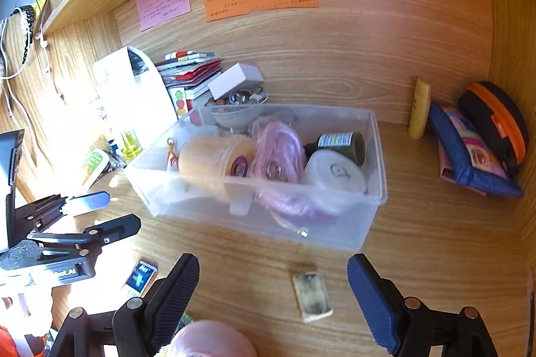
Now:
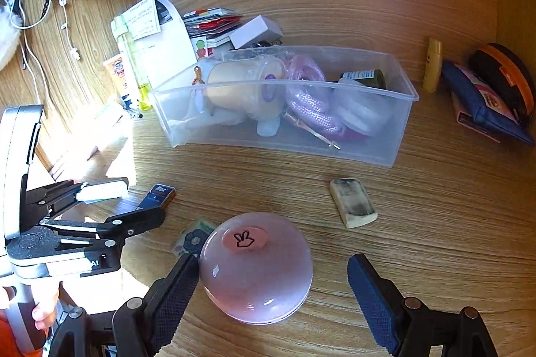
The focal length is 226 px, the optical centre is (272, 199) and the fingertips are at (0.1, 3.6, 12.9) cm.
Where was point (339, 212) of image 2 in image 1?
[298, 305]
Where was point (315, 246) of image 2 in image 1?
[274, 337]
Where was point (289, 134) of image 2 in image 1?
[260, 216]
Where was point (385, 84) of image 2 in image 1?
[364, 146]
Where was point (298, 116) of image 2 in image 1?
[267, 204]
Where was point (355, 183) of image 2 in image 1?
[316, 280]
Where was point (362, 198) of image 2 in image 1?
[319, 296]
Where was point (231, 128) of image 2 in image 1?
[206, 204]
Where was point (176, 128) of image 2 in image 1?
[154, 199]
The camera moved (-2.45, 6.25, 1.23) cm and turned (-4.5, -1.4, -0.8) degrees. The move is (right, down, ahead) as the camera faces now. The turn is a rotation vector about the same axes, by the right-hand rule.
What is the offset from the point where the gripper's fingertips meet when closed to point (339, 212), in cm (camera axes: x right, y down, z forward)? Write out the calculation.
Match in image 1: (298, 305)
Lens distortion: too large to triangulate
Depth ~ 16.0 cm
Right of the camera ~ 4.9 cm
Down from the camera ~ 1.0 cm
From the fingertips = (right, down, depth) - fingertips = (4.9, 1.0, 16.0) - (0.1, 3.6, 12.9) = (4.8, -2.6, 3.1) cm
Between the fingers? no
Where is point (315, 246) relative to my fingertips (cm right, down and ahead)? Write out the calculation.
Match in image 1: (274, 337)
Lens distortion: too large to triangulate
Depth ~ 14.4 cm
Right of the camera = (x - centre x) * depth / focal length = (315 - 272) * 14.4 / 226 = 2.7 cm
Down from the camera = (y - centre y) * depth / focal length = (246 - 199) * 14.4 / 226 = 3.0 cm
From the fingertips = (right, down, depth) - fingertips = (2.7, 3.0, 14.4) - (0.1, 3.6, 12.9) = (2.6, -0.6, 1.5) cm
Between the fingers? no
